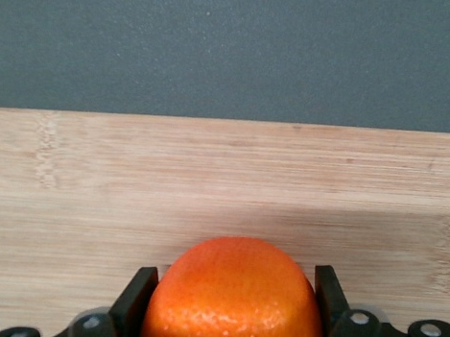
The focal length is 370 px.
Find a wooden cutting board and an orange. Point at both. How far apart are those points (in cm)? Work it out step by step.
Wooden cutting board: pixel (436, 226), depth ≈ 16.3 cm
Orange: pixel (233, 312), depth ≈ 11.2 cm
Difference in the image plane ≈ 8.7 cm
Depth difference = 16.3 − 11.2 = 5.1 cm
Distance = √(difference in the image plane² + depth difference²) = √(8.7² + 5.1²) = 10.1 cm
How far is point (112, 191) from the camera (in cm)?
16.6
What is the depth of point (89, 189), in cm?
16.6
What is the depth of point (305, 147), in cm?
16.2
